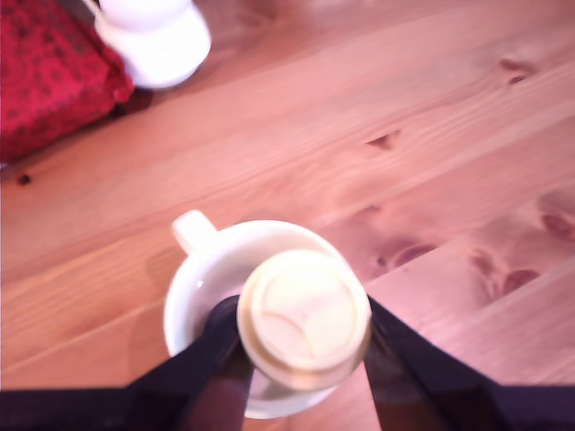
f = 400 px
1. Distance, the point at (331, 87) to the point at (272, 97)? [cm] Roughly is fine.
5
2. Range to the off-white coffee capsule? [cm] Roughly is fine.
10
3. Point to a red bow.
not in this picture
